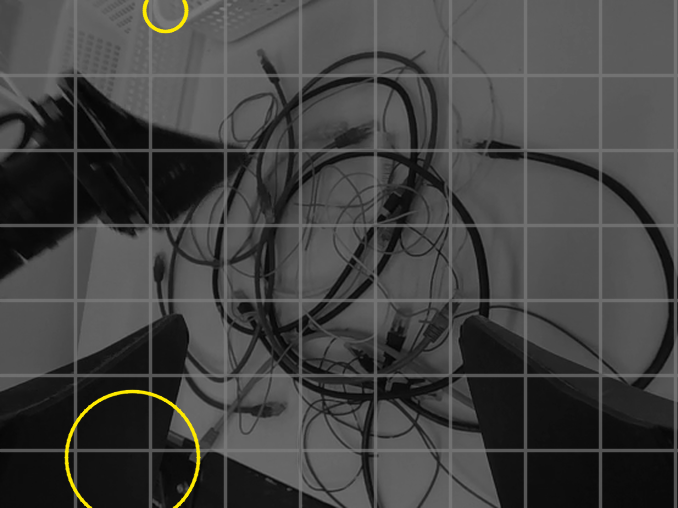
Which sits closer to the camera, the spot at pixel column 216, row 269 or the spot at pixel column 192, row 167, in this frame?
The spot at pixel column 192, row 167 is closer to the camera.

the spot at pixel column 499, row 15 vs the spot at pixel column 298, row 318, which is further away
The spot at pixel column 298, row 318 is the farther one.

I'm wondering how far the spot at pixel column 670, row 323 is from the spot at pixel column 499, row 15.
~10.6 inches

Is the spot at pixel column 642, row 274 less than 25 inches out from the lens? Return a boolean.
True

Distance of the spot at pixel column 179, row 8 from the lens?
It's about 24.0 inches away.

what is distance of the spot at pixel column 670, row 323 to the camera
Approximately 11.3 inches.

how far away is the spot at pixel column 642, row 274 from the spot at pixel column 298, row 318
Roughly 11.5 inches.

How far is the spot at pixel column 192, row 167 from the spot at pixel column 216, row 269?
Around 10.5 inches.

